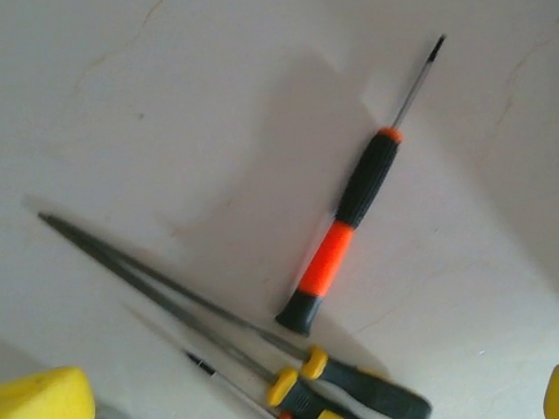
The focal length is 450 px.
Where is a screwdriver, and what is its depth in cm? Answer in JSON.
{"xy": [299, 313], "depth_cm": 18.1}
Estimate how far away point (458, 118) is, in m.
0.210
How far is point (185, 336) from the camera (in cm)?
18.2
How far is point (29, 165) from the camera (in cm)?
16.6
